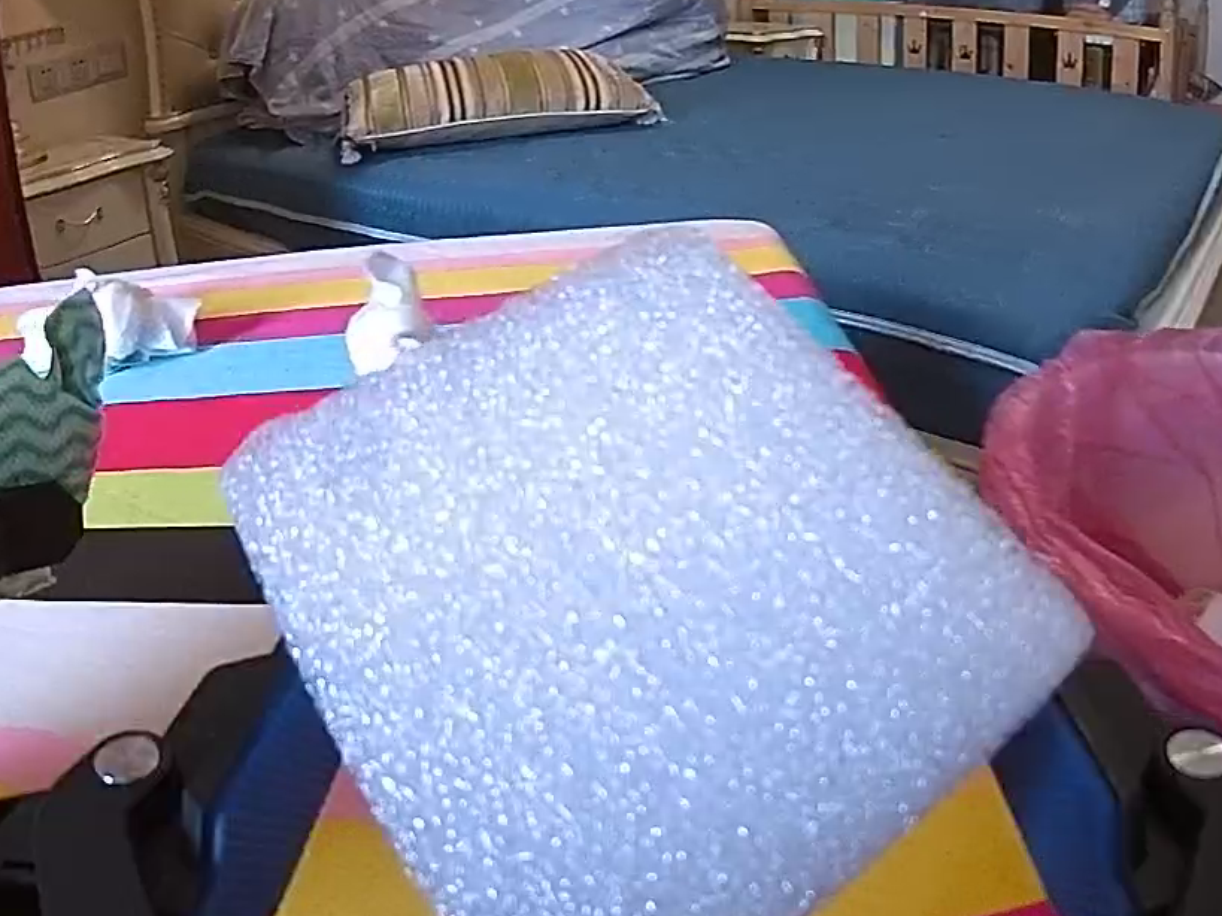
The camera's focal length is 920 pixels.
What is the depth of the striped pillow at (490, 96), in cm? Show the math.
Actual size ≈ 51.4 cm
Endpoints: (341, 117), (631, 78)
Apparent size = √((631 - 341)² + (117 - 78)²) = 293 px
Depth = focal length × actual size / apparent size = 920 × 51.4 / 293 = 161.4 cm
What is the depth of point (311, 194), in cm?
152.2
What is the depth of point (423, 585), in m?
0.075
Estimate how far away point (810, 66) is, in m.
2.309
